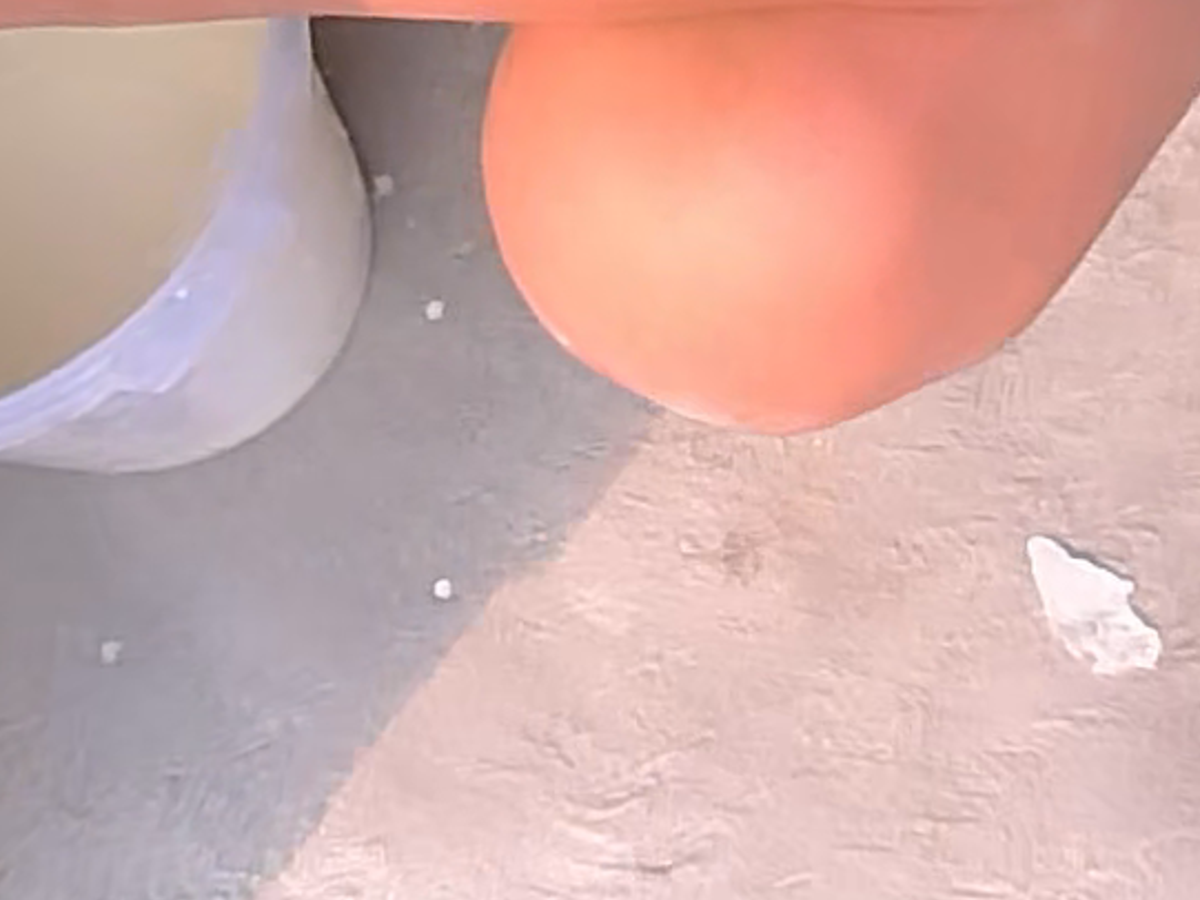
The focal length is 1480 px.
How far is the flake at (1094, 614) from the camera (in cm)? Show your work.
Endpoints: (1048, 537), (1126, 676)
Actual size ≈ 6.0 cm
Size in the image = √((1126 − 1048)² + (676 − 537)²) = 159 px
Distance = focal length × actual size ÷ size in the image = 1480 × 6.0 ÷ 159 = 55.8 cm
